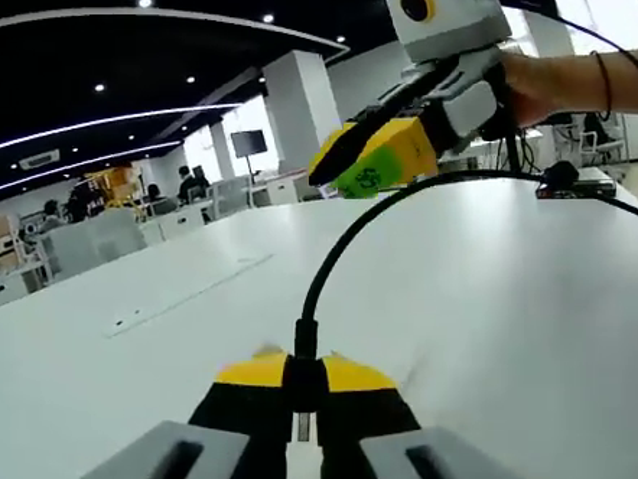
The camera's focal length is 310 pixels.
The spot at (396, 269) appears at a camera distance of 32 centimeters.
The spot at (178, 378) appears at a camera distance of 20 centimeters.
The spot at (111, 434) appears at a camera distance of 14 centimeters.
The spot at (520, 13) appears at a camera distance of 257 centimeters.
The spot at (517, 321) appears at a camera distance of 17 centimeters.
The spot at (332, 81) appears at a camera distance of 520 centimeters.
